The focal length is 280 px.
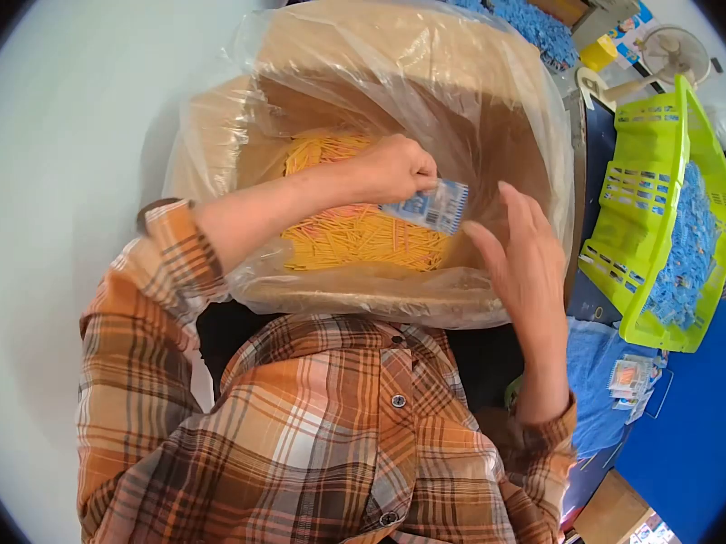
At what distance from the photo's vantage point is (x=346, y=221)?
0.499m

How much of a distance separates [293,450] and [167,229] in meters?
0.182

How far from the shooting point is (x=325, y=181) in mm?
234

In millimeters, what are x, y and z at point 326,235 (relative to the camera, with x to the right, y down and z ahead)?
(-65, -66, 497)

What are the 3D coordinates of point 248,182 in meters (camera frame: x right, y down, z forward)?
(-0.135, -0.105, 0.299)

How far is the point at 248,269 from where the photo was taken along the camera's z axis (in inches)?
11.26

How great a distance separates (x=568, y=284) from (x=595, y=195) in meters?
0.158

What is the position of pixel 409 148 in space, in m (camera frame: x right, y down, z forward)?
(0.045, -0.121, 0.252)

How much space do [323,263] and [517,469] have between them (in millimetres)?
444

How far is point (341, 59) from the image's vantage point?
0.800ft

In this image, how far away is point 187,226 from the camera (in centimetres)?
17.5

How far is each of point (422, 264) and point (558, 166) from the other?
31.7 cm

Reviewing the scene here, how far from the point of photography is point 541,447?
21.9 centimetres

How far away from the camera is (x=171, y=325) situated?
17.4cm

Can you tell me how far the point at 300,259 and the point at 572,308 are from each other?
0.468 metres

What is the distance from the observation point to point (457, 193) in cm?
30.1

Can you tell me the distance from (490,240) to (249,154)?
26.9 centimetres

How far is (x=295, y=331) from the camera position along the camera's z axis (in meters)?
0.317
